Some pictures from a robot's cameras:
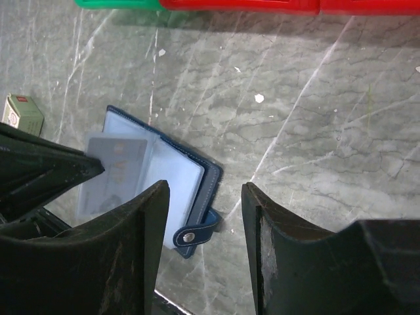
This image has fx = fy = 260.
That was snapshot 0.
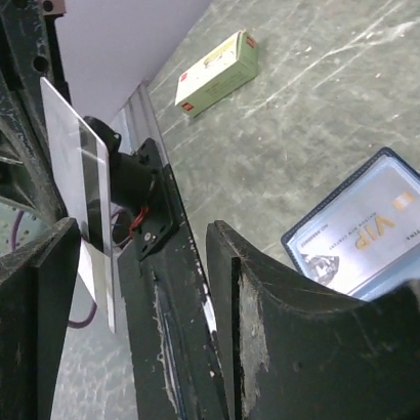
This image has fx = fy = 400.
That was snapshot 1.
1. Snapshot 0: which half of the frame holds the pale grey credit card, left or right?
left
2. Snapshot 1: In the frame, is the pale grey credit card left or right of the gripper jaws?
right
